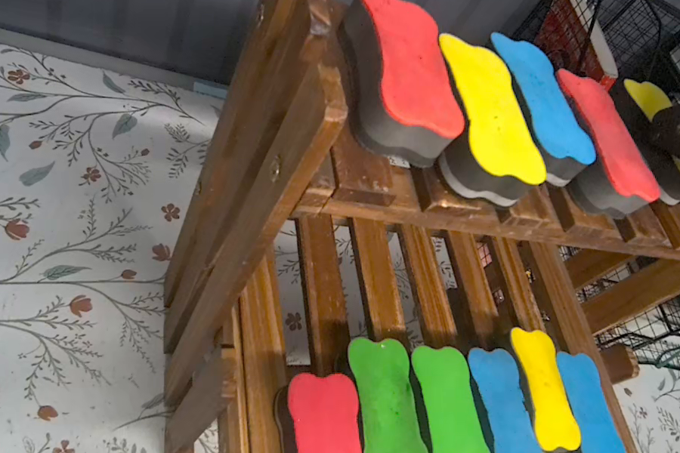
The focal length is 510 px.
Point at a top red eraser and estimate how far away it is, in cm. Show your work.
Position in the image: (624, 166)
Endpoints: (573, 74), (643, 199)
Size in the image = sqrt((643 - 573)^2 + (199 - 74)^2) = 143 px
True size: about 6.6 cm
Depth = focal length * true size / size in the image = 510 * 6.6 / 143 = 23.5 cm
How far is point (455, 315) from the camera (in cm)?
34.2
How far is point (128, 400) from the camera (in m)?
0.361
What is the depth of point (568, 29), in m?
0.520
